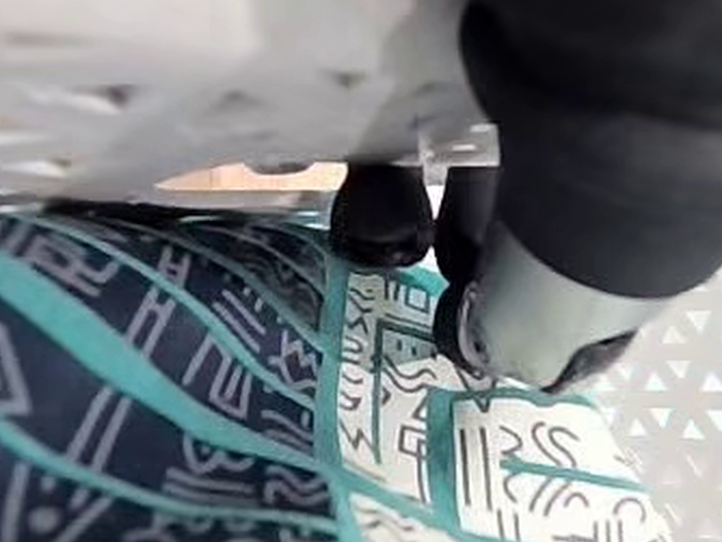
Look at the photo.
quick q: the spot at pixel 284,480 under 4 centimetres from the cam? no
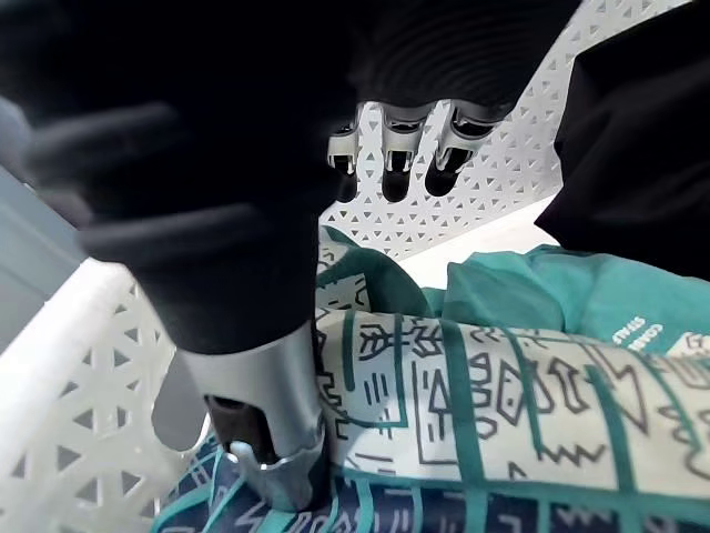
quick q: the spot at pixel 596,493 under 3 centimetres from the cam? no
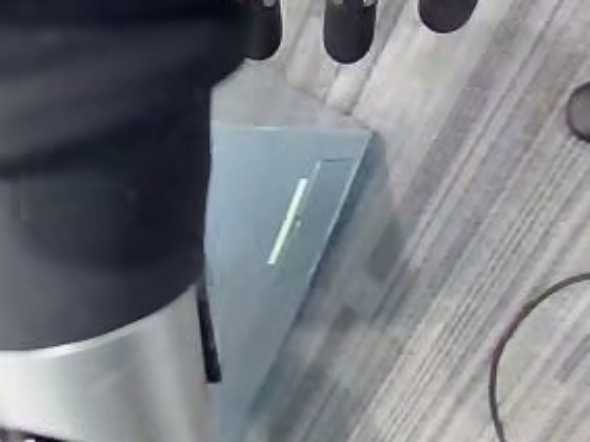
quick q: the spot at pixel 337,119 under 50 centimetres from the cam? no
